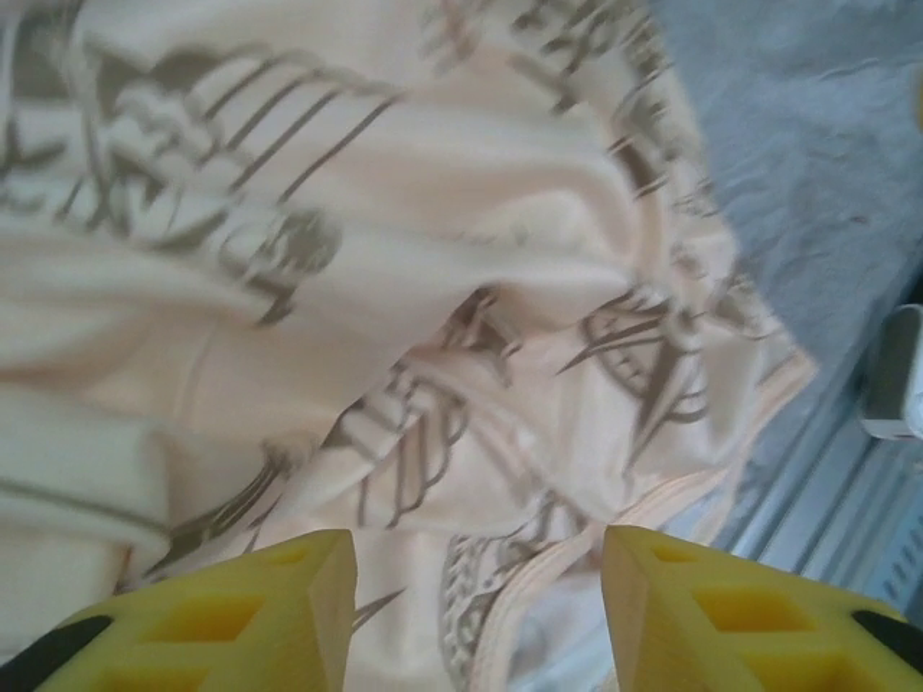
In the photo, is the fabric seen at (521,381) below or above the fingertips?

Above.

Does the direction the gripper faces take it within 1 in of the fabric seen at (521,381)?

Yes.

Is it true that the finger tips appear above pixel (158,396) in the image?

No.

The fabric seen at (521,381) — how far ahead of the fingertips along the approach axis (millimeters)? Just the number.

75

